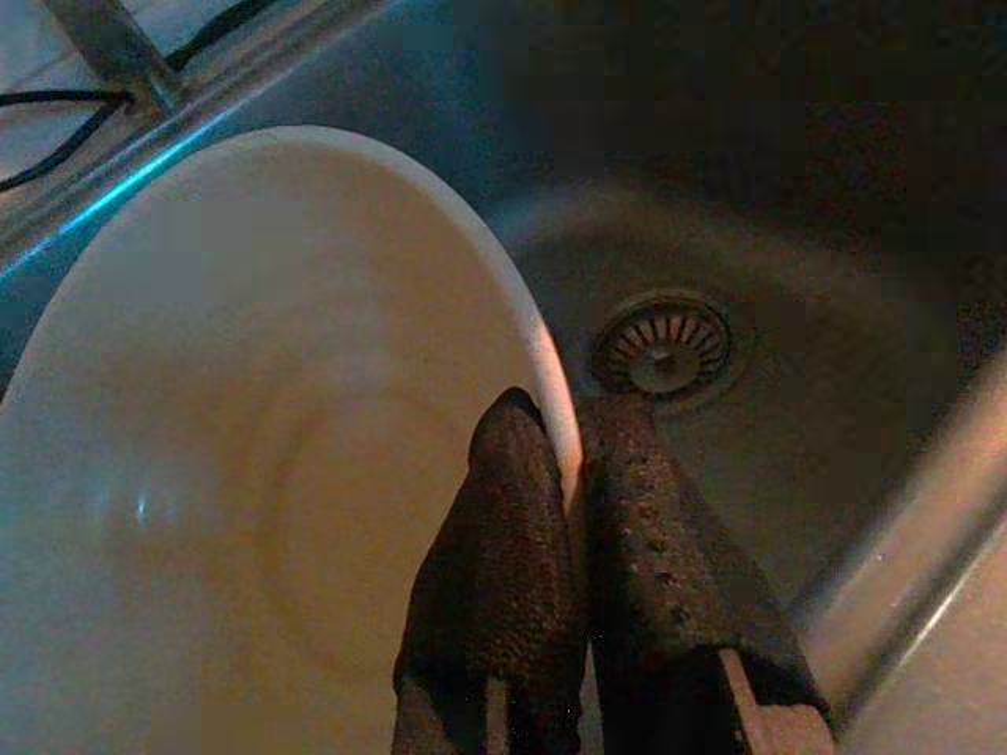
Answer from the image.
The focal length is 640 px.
### Check whether the width of the drain at [666, 349] is under 6 centimetres.
[1] No
[2] Yes
1

### How far into the scene is the white bowl at [260, 370], counting from the camera?
[1] 65.9 centimetres
[2] 15.9 centimetres
[3] 32.4 centimetres
2

